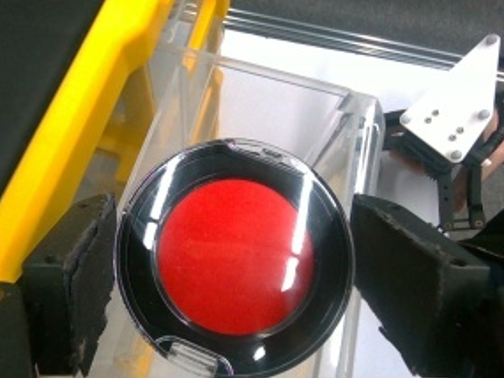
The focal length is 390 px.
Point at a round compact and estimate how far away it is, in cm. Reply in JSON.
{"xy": [234, 258], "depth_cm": 8.6}
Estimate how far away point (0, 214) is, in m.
0.097
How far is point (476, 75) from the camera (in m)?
0.274
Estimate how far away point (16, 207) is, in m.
0.098
